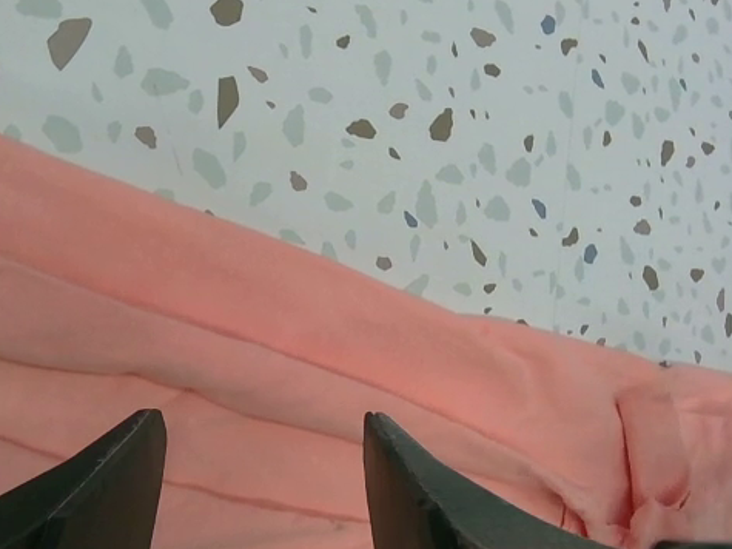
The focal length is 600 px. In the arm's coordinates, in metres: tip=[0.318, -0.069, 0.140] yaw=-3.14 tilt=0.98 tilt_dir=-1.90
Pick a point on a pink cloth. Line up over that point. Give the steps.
Pink cloth: pixel (13, 301)
Going straight down, the gripper lands at: (140, 394)
Offset right in the image ≈ -0.053 m
Offset up in the image ≈ 0.038 m
Image right, in the arm's axes = (cos(yaw), sin(yaw)) = (cos(-3.14), sin(-3.14)) = (-1.000, -0.002)
Image up, in the arm's axes = (-sin(yaw), cos(yaw)) = (0.002, -1.000)
Move = offset right × image right + offset up × image up = -0.053 × (-1.000, -0.002) + 0.038 × (0.002, -1.000) = (0.053, -0.038) m
Goal = tip + move = (0.318, -0.069) + (0.053, -0.038) = (0.371, -0.107) m
Length of the move = √(0.053² + (-0.038)²) = 0.065 m
Lined up already (within 0.02 m)? 0.065 ≥ 0.02, so no
